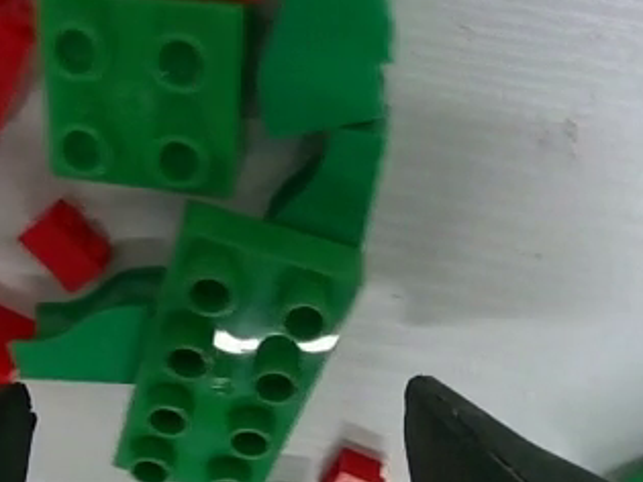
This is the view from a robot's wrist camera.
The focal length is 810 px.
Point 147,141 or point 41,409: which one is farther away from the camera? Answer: Of point 147,141 and point 41,409, the one with the larger depth is point 41,409.
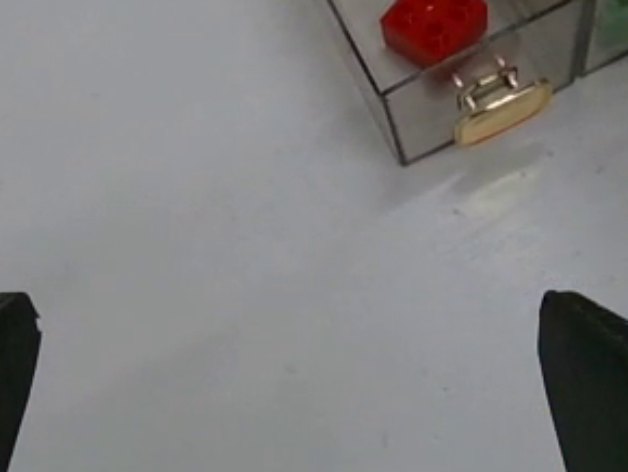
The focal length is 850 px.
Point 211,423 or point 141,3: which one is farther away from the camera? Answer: Of point 211,423 and point 141,3, the one with the larger depth is point 141,3.
